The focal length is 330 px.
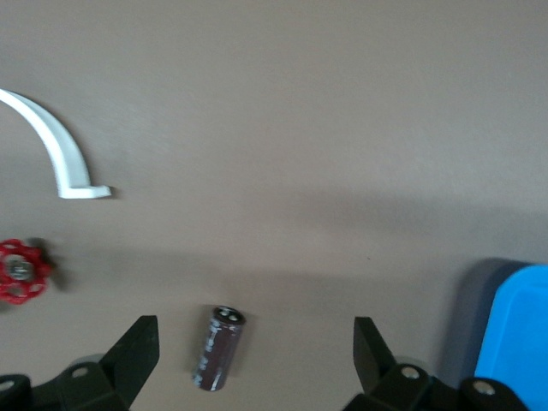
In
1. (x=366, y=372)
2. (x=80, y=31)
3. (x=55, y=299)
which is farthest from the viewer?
(x=55, y=299)

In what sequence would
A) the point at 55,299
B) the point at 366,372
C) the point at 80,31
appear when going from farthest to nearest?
the point at 55,299, the point at 80,31, the point at 366,372

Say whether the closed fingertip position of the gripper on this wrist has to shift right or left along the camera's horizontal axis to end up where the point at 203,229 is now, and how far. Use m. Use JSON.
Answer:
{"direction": "left", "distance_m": 0.052}

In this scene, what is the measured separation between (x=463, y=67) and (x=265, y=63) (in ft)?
0.550

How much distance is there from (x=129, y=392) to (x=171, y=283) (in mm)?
168

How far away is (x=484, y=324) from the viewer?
0.999 ft

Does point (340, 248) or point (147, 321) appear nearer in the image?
point (147, 321)

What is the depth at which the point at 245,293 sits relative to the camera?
0.291 m

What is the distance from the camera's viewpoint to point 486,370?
0.273 metres

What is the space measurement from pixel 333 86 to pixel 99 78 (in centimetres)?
19.0

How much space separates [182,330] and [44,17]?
0.277 m

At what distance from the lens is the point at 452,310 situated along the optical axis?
0.989 ft

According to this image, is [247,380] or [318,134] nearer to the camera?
[318,134]

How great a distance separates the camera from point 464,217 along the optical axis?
0.292m

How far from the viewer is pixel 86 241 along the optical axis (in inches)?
10.99

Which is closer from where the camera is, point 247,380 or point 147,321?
point 147,321

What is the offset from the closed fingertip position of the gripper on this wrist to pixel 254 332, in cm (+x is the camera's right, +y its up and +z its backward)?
(-0.9, -4.8, -13.1)

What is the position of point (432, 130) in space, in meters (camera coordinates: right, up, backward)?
(0.134, 0.067, -0.283)

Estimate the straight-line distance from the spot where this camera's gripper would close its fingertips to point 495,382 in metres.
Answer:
0.101

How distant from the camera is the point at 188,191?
27.9 cm

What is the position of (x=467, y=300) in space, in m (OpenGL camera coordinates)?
(0.175, -0.083, -0.301)

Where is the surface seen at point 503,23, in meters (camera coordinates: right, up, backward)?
(0.190, 0.155, -0.275)

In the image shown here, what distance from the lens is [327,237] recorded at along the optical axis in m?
0.289

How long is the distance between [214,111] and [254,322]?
0.606ft

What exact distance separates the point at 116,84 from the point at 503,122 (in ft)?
1.072

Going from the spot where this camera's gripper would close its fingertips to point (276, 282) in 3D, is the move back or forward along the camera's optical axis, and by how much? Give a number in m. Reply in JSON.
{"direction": "forward", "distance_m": 0.127}

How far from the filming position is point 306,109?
0.904 feet
